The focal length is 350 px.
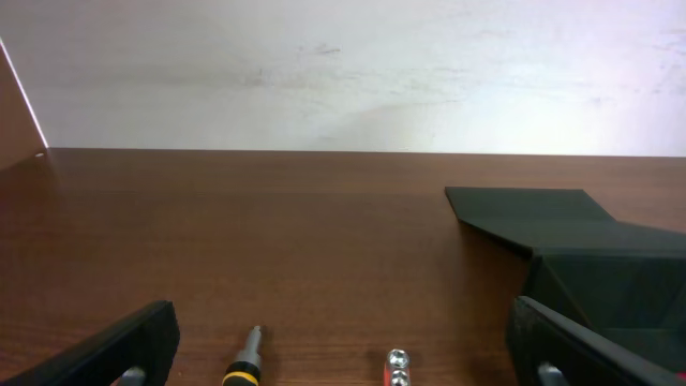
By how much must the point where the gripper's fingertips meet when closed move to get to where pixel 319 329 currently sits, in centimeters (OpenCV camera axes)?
(-2.0, 8.4, 20.7)

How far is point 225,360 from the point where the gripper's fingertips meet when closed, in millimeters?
224

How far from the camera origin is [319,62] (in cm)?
56.6

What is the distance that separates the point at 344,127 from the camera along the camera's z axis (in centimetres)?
61.9

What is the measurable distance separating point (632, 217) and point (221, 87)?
25.27 inches

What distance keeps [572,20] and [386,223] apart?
43.4cm

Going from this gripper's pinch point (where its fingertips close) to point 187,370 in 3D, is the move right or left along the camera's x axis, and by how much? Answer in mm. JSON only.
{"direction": "left", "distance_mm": 120}

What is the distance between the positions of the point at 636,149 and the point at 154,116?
86.9cm

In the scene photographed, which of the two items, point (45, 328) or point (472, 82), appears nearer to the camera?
point (45, 328)

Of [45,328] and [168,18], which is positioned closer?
[45,328]

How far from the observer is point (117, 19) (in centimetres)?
53.8

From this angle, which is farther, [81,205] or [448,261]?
[81,205]

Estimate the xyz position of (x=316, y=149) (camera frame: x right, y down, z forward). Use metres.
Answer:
(-0.051, -0.082, 0.641)

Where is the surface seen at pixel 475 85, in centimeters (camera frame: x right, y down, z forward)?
(21.9, -18.2, 58.0)

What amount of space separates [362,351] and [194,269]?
0.197 meters

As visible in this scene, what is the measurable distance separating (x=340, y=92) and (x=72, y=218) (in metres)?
0.426

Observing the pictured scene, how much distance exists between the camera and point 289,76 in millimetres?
577

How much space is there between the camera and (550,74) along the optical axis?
1.863 ft

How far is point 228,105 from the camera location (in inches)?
23.66

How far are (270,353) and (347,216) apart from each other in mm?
215

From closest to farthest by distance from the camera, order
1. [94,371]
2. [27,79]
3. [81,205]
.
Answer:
[94,371]
[81,205]
[27,79]

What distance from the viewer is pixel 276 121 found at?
615 mm

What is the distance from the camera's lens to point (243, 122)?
24.24 inches

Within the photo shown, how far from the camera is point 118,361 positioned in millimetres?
71

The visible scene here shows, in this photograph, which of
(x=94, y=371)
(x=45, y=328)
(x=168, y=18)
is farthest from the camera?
(x=168, y=18)

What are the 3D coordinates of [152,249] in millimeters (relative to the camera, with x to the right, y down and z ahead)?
(-218, 63, 395)

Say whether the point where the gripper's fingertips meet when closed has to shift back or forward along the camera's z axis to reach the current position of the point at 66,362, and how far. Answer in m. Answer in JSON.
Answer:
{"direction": "back", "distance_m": 0.034}
